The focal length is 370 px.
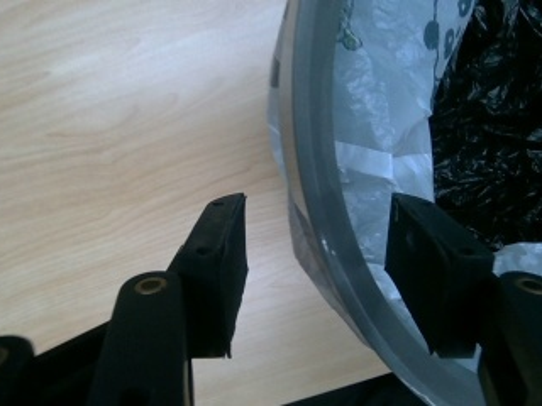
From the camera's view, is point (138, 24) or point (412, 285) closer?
point (412, 285)

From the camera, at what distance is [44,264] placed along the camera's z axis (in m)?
0.40

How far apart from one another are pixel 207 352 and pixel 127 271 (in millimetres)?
356

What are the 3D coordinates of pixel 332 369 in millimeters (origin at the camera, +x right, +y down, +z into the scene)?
(71, 190, 415)

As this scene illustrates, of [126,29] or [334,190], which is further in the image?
[126,29]

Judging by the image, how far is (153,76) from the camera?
0.38m

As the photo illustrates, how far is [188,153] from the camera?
1.268 ft

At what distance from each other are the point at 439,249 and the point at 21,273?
0.46 meters

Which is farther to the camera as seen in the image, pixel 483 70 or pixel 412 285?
pixel 483 70

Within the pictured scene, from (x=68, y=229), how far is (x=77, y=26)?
20.9 cm

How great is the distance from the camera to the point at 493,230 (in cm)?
23.0

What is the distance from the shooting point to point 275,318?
0.41 metres

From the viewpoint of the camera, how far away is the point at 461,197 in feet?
0.76

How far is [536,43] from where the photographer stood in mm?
192

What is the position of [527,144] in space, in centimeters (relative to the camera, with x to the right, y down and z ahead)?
(16.0, -3.7, 22.3)

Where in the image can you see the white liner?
[371, 127]

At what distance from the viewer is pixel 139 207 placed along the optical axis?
395 millimetres

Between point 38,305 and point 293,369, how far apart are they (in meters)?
0.29
